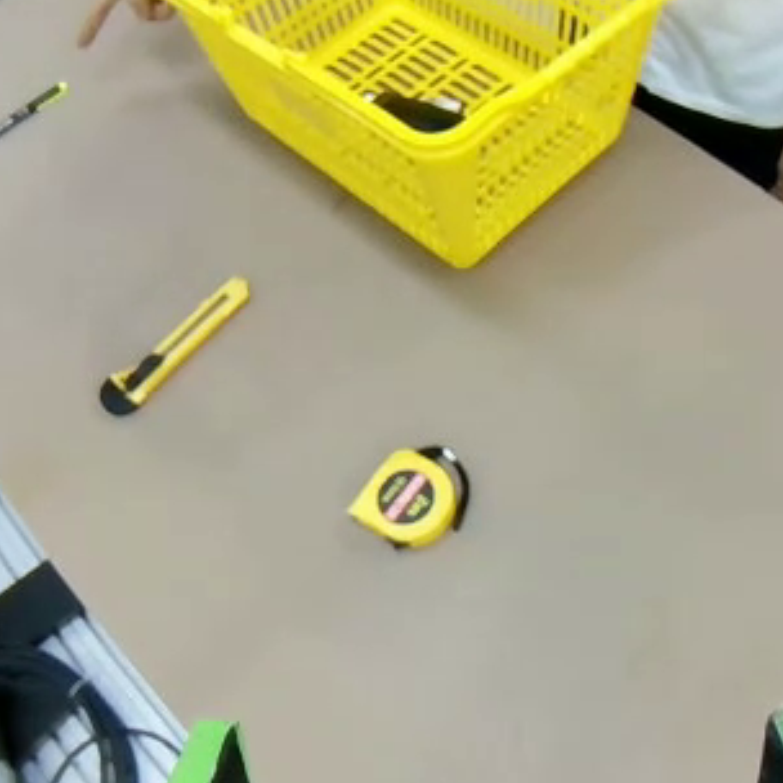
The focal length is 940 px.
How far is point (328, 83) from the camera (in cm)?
54.6
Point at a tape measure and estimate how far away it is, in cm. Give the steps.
Location: (413, 498)
Endpoints: (387, 540), (452, 453)
Size in pixels = sqrt((452 - 387)**2 + (540 - 453)**2) = 109 px
Actual size ~ 7.3 cm
Distance = focal length * actual size / size in pixels = 940 * 7.3 / 109 = 63.0 cm
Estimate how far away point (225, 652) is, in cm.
59.9
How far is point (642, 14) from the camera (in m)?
0.558
